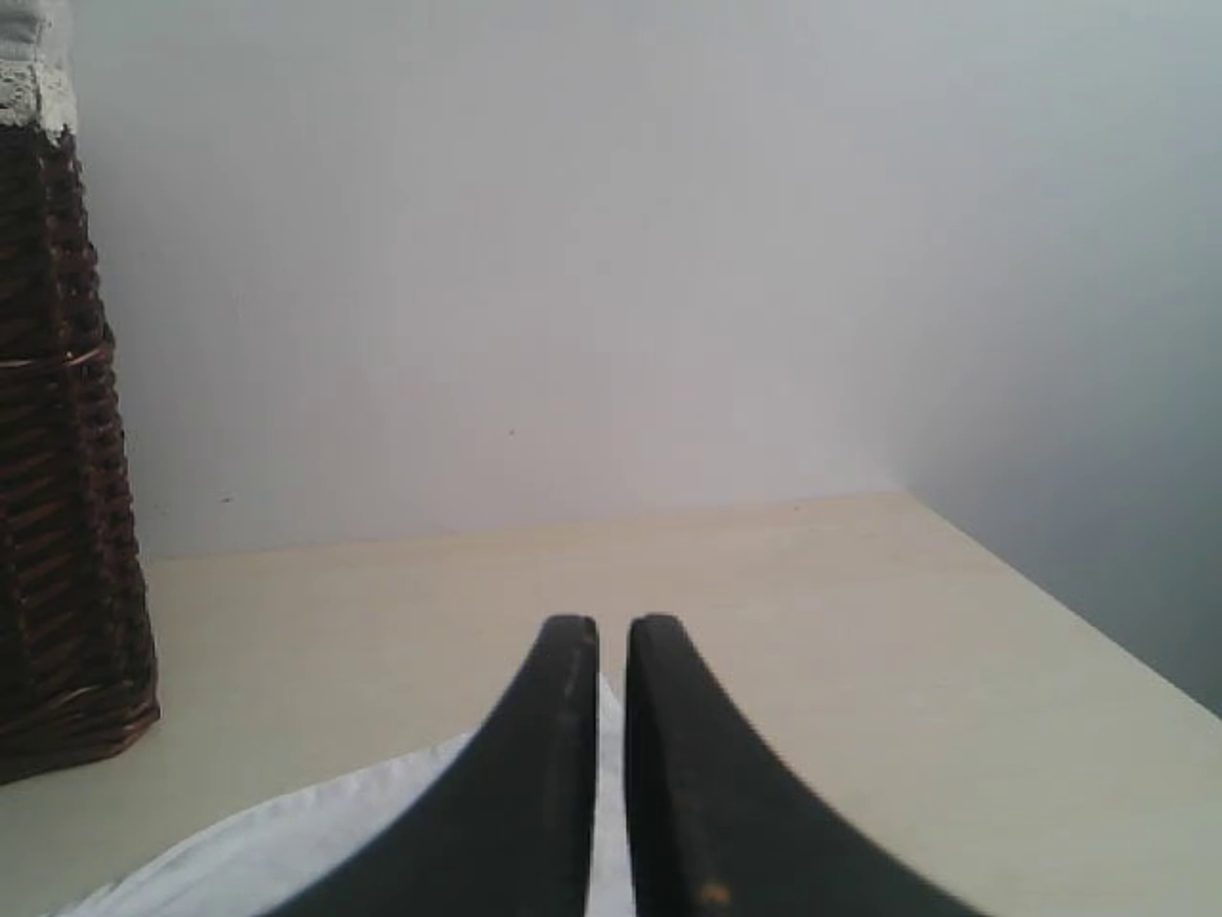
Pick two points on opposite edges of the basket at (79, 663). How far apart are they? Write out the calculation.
Real size ≈ 29.0 cm
Edge pixels: (79, 167), (79, 763)
Size in pixels = 763 - 167 = 596 px
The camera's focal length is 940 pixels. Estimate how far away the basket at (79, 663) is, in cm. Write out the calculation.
Distance = focal length × real size / size in pixels = 940 × 29.0 / 596 = 45.7 cm
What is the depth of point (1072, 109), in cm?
70.4
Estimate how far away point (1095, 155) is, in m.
0.721
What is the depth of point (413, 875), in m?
0.064
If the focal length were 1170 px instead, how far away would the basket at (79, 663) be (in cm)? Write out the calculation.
Distance = focal length × real size / size in pixels = 1170 × 29.0 / 596 = 56.9 cm
